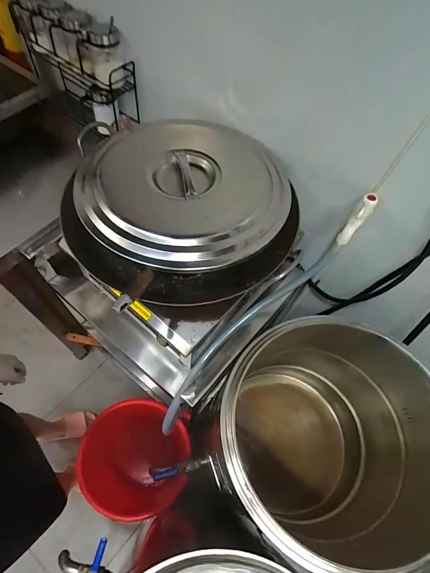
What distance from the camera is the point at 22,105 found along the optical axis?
0.93 metres

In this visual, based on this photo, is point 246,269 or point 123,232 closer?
point 123,232

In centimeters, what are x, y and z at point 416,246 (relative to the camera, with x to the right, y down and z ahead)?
(39.7, -6.8, 62.6)

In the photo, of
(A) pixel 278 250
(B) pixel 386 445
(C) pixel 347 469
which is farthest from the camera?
(C) pixel 347 469

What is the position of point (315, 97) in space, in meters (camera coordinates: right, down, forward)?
(0.155, -0.290, 0.524)

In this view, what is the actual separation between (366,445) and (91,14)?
1298 mm

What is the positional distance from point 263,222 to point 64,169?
0.80m

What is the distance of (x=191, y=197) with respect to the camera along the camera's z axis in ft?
1.84

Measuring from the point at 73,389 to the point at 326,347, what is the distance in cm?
109.1

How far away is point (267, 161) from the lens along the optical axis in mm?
625

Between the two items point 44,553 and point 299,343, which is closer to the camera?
point 299,343

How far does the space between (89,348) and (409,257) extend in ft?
4.12

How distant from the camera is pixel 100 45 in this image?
749 millimetres

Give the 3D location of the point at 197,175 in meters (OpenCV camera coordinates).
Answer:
(-0.041, -0.212, 0.618)

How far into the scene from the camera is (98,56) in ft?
2.58

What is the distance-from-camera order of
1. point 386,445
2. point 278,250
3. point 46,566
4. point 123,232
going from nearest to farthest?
point 123,232, point 278,250, point 386,445, point 46,566

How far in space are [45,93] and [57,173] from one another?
0.705 feet

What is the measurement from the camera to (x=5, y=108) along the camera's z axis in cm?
91.4

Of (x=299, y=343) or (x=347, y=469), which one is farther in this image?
(x=347, y=469)

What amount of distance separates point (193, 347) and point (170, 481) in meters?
0.86

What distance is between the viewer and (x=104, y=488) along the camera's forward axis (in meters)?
1.03

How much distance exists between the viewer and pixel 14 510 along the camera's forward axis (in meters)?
0.55

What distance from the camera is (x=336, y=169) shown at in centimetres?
64.3
